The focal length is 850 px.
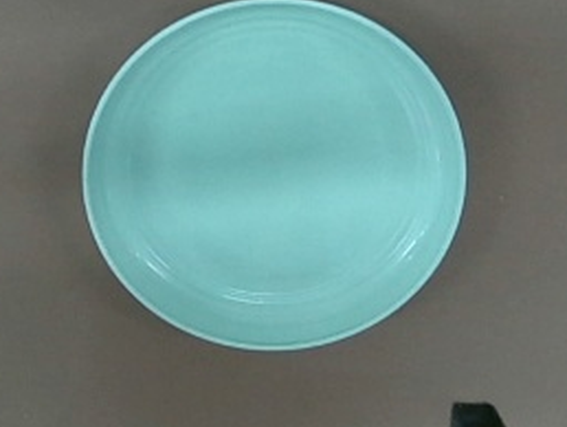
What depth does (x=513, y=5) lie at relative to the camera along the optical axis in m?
0.432

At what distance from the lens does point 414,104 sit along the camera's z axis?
43.8 centimetres

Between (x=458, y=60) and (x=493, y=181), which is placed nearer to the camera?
(x=458, y=60)

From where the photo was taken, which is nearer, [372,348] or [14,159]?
[14,159]

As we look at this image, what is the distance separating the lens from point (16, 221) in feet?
1.548

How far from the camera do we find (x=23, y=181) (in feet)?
1.515

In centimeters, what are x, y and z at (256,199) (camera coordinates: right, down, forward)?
(-1.5, -0.9, 46.8)

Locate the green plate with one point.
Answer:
[275, 170]

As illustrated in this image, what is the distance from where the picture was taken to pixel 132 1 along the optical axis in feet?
1.387

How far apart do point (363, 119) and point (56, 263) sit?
190 millimetres

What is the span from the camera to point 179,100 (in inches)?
17.37

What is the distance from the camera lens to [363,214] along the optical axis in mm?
472

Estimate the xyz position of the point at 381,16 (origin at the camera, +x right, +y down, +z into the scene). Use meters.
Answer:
(0.050, -0.101, 0.432)

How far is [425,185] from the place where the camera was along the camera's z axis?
1.504 ft

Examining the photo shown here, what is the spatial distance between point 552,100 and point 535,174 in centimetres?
4.3

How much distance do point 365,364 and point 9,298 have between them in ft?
0.691

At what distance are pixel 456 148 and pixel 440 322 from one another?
0.400 ft

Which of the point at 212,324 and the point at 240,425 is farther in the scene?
the point at 240,425
